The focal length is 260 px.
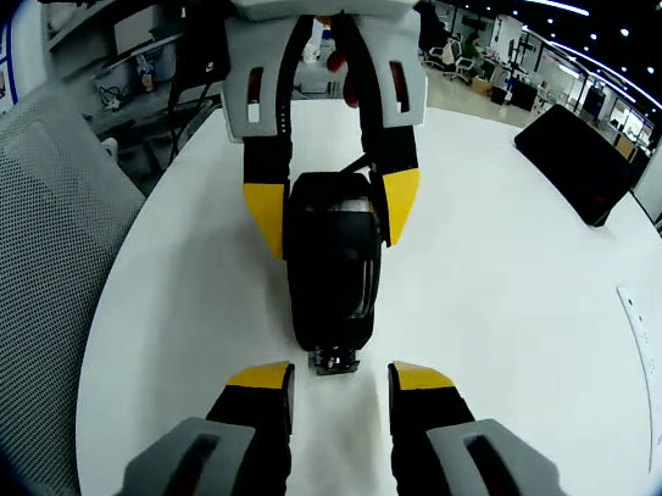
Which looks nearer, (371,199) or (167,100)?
(371,199)

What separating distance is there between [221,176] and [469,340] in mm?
290

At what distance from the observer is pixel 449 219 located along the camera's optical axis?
230 mm

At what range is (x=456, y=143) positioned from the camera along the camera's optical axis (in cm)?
34.0

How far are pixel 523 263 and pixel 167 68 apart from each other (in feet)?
4.621

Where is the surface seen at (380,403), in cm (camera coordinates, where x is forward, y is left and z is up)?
(13.1, -2.9, -9.2)

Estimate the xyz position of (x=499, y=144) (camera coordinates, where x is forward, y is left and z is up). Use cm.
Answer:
(36.3, -29.9, 18.3)

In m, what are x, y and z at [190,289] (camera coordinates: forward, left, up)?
(0.177, 0.108, -0.032)

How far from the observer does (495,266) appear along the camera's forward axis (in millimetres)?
195

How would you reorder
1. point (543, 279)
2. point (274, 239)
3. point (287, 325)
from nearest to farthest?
point (274, 239)
point (287, 325)
point (543, 279)

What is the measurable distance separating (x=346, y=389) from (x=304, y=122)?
355 mm

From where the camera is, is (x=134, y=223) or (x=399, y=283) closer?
(x=399, y=283)

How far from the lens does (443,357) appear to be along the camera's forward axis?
0.485ft

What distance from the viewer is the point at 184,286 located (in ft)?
0.583

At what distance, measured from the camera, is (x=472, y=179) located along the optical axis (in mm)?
278

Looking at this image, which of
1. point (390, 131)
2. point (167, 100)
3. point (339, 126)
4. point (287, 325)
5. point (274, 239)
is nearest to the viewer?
point (390, 131)

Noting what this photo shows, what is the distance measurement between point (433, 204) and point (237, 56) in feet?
0.714

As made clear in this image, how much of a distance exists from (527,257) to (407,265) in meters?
0.134

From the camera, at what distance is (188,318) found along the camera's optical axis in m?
0.161

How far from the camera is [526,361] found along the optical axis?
0.139 meters

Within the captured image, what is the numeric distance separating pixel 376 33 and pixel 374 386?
0.190m

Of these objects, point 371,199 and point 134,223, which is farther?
point 134,223

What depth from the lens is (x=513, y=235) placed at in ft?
0.720
